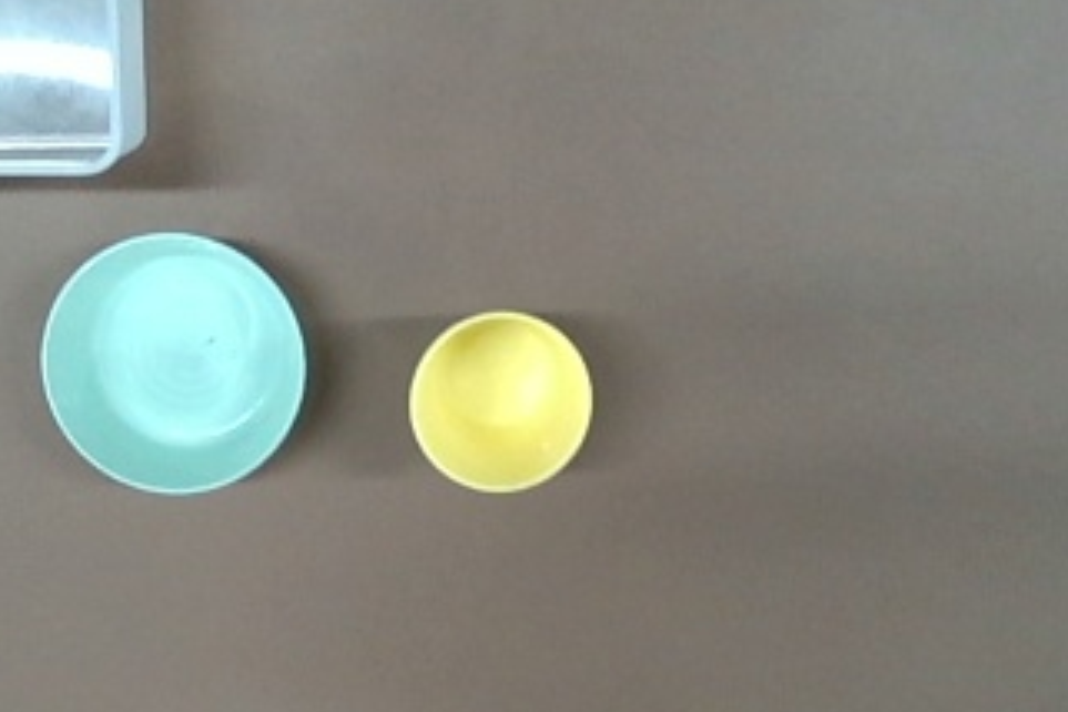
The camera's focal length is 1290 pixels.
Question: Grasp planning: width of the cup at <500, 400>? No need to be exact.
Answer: It's about 8 centimetres across.

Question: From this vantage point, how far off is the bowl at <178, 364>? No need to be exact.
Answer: 63 centimetres or so.

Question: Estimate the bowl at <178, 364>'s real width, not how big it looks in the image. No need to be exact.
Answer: Something like 12 centimetres.

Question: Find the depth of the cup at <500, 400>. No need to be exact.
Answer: Around 61 centimetres.

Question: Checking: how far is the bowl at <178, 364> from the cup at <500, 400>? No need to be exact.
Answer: ~16 centimetres

